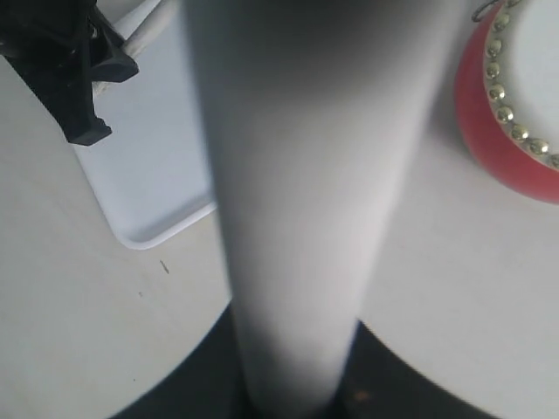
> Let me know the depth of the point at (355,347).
Roughly 8.1 cm.
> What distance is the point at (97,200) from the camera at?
Roughly 39.4 cm.
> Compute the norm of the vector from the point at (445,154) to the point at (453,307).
Roughly 11.3 cm.
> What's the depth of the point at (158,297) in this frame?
Roughly 37.3 cm.
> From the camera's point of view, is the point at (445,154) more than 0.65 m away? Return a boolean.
False
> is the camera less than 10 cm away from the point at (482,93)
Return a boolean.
False
